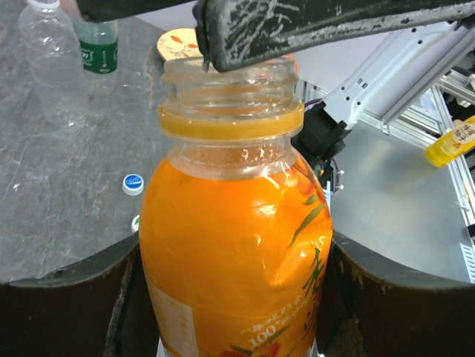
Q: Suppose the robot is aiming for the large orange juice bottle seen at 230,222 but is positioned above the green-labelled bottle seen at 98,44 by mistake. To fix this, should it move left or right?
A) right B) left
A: A
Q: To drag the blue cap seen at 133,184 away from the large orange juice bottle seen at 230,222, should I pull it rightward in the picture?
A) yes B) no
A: B
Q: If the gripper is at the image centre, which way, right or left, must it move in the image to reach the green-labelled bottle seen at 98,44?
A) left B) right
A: A
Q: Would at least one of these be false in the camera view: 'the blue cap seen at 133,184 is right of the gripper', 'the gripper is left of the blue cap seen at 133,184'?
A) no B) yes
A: B
